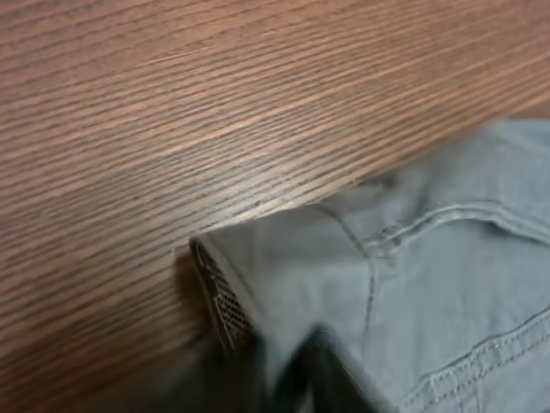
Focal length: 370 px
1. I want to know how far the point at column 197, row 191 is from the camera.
Estimated at 14.5 centimeters.
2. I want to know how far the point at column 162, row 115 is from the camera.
Estimated at 15.0 centimeters.
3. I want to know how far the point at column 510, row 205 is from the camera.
Estimated at 16.7 centimeters.
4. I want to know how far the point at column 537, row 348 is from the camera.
Estimated at 16.1 centimeters.
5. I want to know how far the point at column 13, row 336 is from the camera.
Estimated at 12.0 centimeters.
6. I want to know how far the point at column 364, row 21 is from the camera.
Estimated at 18.5 centimeters.
